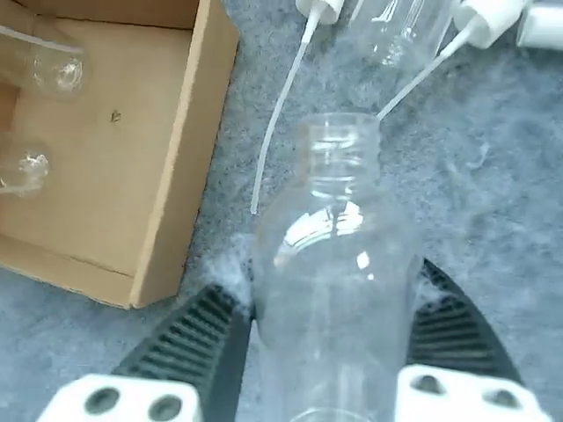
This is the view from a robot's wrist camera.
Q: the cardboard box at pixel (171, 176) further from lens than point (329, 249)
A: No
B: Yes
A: B: Yes
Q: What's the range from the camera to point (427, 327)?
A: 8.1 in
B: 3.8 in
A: B: 3.8 in
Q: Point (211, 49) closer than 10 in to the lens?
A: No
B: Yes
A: B: Yes
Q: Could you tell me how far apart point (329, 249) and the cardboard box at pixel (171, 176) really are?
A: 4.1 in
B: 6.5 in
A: A: 4.1 in
